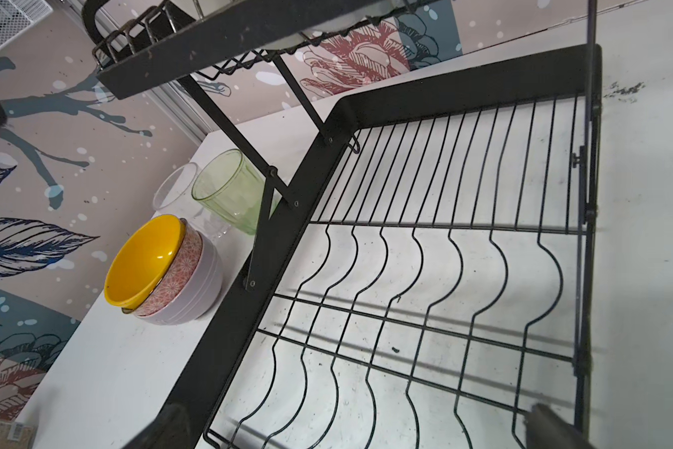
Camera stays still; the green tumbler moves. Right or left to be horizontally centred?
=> right
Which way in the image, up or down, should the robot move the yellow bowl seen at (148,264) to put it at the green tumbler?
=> up
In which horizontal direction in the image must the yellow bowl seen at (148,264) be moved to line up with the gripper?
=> right
